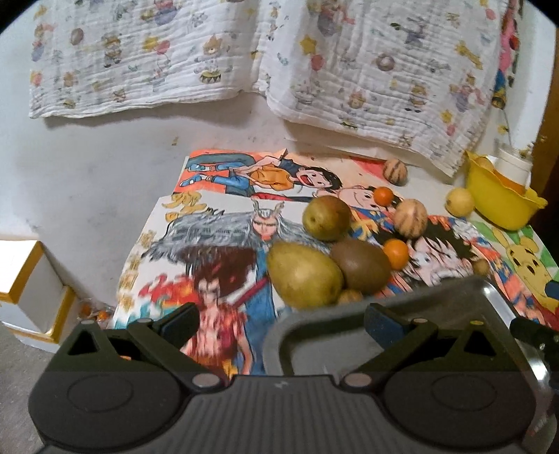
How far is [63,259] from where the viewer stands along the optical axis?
0.610 m

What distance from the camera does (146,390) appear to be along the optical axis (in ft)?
0.162

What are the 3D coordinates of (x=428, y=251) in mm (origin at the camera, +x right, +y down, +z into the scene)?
(201, 13, 317)

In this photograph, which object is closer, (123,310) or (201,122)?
(123,310)

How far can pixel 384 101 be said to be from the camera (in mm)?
384

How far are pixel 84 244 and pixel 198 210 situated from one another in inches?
20.97

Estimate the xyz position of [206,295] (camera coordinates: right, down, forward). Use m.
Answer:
(-0.069, 0.048, 0.225)

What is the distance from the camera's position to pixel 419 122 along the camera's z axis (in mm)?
405

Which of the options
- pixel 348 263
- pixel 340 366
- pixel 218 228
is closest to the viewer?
pixel 340 366

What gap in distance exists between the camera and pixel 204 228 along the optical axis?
0.286 metres

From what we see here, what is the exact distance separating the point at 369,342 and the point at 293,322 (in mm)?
71

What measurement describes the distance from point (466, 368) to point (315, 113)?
39.1 cm

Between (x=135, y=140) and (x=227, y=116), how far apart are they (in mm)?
192

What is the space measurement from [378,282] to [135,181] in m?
0.504

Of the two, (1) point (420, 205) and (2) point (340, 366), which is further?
(1) point (420, 205)

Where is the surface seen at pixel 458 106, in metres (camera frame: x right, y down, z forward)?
(0.346, -0.268, 0.370)

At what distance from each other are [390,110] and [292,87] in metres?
0.193

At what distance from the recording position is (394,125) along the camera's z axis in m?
0.414

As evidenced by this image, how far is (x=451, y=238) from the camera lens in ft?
1.147

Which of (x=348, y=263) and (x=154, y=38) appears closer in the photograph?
(x=348, y=263)

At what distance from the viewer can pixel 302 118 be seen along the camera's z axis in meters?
0.363

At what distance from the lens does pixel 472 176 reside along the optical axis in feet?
1.378

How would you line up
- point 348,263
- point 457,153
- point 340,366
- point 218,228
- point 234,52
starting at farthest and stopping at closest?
point 457,153
point 234,52
point 218,228
point 348,263
point 340,366
